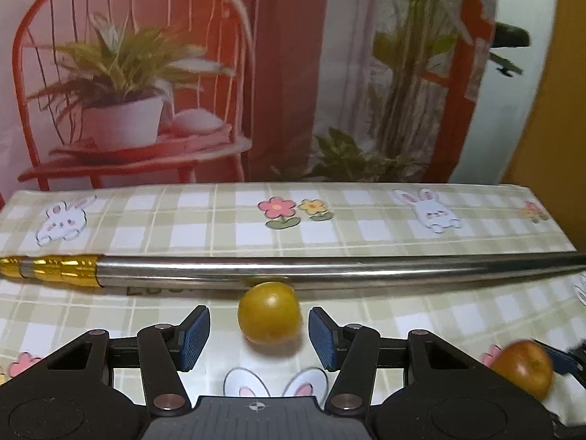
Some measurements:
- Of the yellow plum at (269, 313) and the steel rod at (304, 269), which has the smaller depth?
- The yellow plum
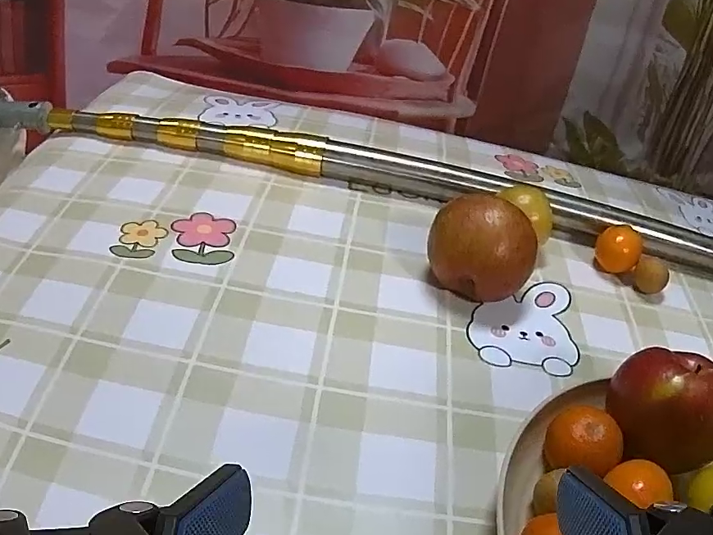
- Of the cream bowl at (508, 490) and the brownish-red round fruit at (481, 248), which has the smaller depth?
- The cream bowl
